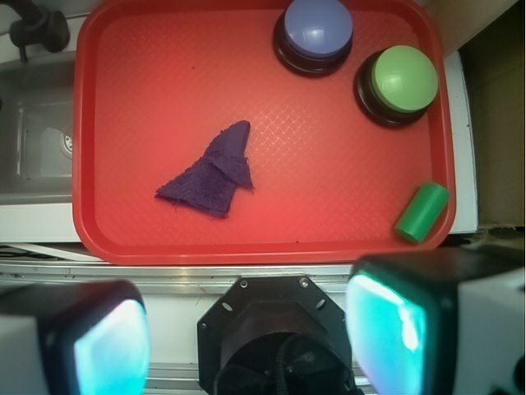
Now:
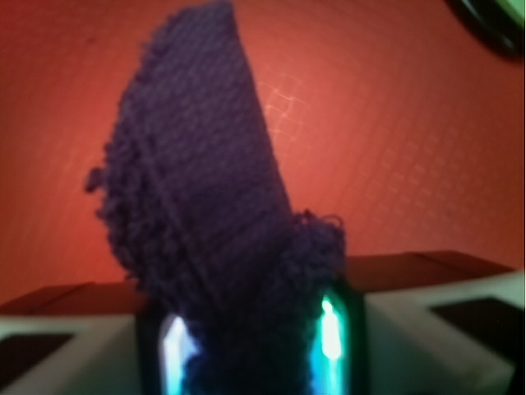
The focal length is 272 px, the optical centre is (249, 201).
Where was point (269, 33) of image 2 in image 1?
[265, 88]
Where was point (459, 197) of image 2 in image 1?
[328, 181]
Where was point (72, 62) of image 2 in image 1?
[181, 74]
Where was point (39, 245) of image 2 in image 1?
[141, 143]
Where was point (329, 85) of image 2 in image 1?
[283, 116]
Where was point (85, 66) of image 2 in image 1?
[186, 77]
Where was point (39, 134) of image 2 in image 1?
[157, 98]
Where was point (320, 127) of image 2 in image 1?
[274, 132]
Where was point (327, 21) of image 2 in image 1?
[291, 90]
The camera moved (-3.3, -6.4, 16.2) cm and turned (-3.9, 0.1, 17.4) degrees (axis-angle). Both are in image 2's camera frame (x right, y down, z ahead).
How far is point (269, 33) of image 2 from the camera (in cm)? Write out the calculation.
In image 1: (265, 88)
Lens distortion: small
With the camera's turn undone = (265, 88) rotated by (3.9, -0.1, -17.4) degrees = (227, 66)
Parallax in x = 227 - 269 = -42 px
Pixels from centre = 227 - 249 = -22 px
Depth = (focal length * move right - pixels from centre * move ahead) / parallax = (272 * (-3.3) - (-22) * 16.2) / (-42) = (-897.6 - (-356.4)) / (-42) = -541.2 / (-42) = 12.9 cm
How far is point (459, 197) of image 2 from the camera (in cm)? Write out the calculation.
In image 1: (328, 181)
Lens distortion: too large to triangulate
Estimated depth: about 12.8 cm
